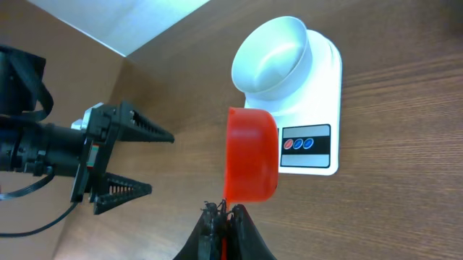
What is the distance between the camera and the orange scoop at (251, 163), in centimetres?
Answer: It's roughly 9.4 cm from the lens.
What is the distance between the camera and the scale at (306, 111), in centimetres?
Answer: It's roughly 32.0 cm from the lens.
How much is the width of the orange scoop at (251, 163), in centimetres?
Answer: Just about 2.2 cm.
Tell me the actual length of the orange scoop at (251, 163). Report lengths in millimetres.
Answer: It comes to about 40 mm.
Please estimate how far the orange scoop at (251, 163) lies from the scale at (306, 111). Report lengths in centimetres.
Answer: Best guess: 24.8 cm.
